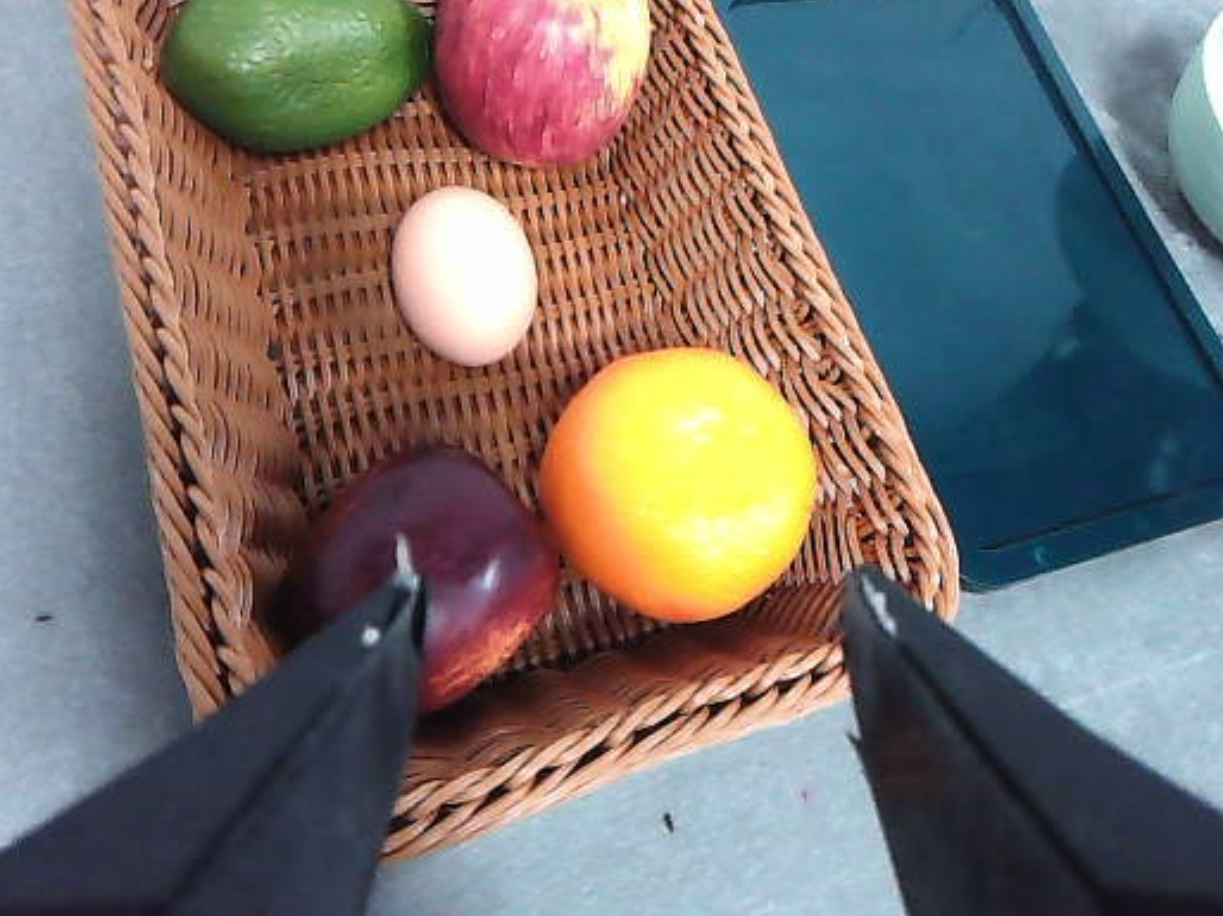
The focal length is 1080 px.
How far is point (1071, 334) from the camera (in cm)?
42.6
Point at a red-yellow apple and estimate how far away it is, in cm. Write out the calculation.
Position in the image: (546, 29)
Edges: (437, 36), (646, 56)
Size in the image = sqrt((646 - 437)^2 + (56 - 36)^2) = 210 px
Actual size ≈ 6.7 cm
Distance from the camera = focal length * actual size / size in the image = 1080 * 6.7 / 210 = 34.5 cm
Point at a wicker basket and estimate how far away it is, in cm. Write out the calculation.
Position in the image: (279, 369)
Edges: (144, 410), (785, 176)
Size in the image = sqrt((785 - 144)^2 + (410 - 176)^2) = 682 px
Actual size ≈ 19.8 cm
Distance from the camera = focal length * actual size / size in the image = 1080 * 19.8 / 682 = 31.4 cm
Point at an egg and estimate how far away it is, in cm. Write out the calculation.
Position in the image: (460, 262)
Edges: (449, 189), (479, 365)
Size in the image = sqrt((479 - 449)^2 + (365 - 189)^2) = 179 px
Actual size ≈ 5.5 cm
Distance from the camera = focal length * actual size / size in the image = 1080 * 5.5 / 179 = 33.2 cm
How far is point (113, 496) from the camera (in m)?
0.314
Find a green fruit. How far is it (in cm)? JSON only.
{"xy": [291, 53], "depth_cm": 32.5}
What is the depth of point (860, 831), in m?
0.325
